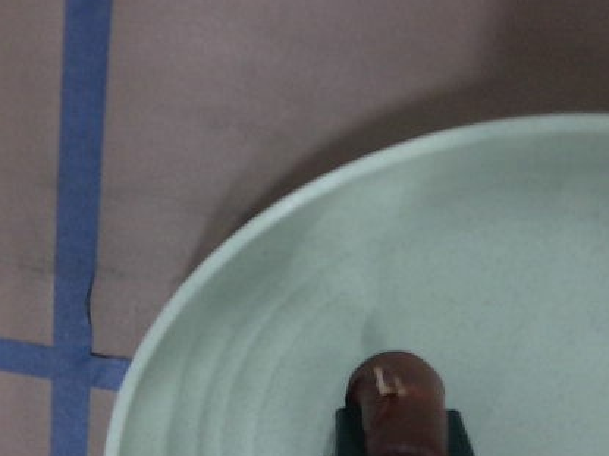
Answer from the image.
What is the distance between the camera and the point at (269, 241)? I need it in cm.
approximately 14 cm
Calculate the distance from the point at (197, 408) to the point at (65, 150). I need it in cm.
approximately 7 cm
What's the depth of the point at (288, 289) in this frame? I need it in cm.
approximately 16 cm
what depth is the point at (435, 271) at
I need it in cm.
approximately 16 cm
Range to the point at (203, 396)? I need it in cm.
approximately 17 cm
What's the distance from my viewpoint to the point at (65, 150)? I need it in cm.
approximately 16 cm
